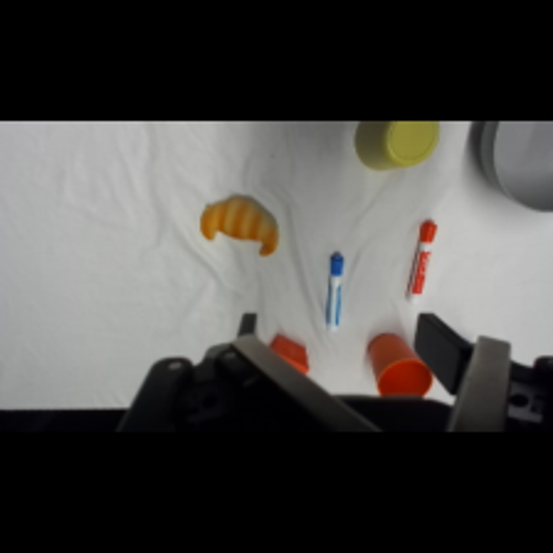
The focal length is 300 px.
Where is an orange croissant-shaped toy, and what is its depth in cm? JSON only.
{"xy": [240, 218], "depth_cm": 39.6}
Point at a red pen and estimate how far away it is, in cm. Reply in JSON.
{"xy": [428, 228], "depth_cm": 42.4}
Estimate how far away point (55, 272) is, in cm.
44.9
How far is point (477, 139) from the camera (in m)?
0.387
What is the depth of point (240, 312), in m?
0.480
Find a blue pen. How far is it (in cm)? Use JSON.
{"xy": [336, 262], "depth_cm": 44.1}
